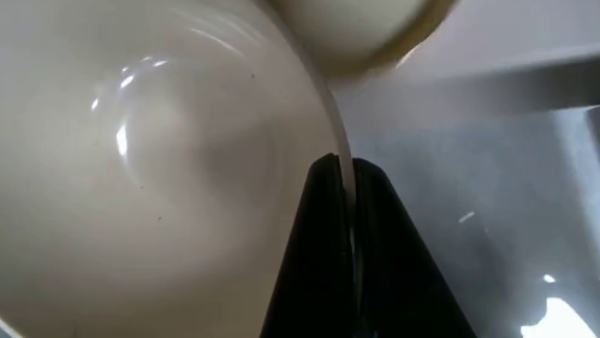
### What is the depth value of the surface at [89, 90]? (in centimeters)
18.9 centimeters

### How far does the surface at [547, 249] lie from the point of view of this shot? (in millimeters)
564 millimeters

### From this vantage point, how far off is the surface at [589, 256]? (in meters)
0.546 meters

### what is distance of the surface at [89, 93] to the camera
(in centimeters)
19.0 centimeters

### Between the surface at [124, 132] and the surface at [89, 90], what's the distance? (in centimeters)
2.4 centimeters

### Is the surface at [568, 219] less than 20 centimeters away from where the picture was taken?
no

